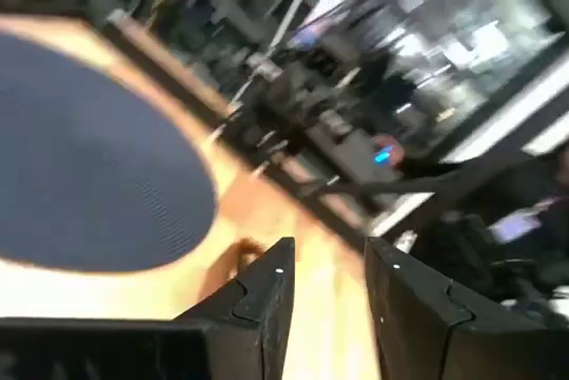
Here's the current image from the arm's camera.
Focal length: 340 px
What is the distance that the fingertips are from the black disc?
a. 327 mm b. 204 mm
a. 327 mm
